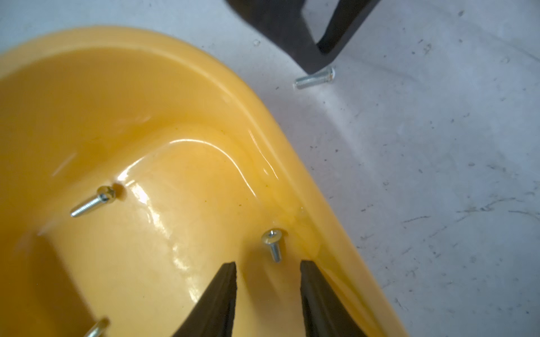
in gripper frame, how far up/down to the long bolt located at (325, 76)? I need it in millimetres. up 81 millimetres
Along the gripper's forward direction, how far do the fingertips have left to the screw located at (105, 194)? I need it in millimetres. 20 millimetres
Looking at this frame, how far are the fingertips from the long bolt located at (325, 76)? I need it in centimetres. 11.4 centimetres
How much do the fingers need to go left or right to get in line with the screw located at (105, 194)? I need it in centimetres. left 8.6 centimetres
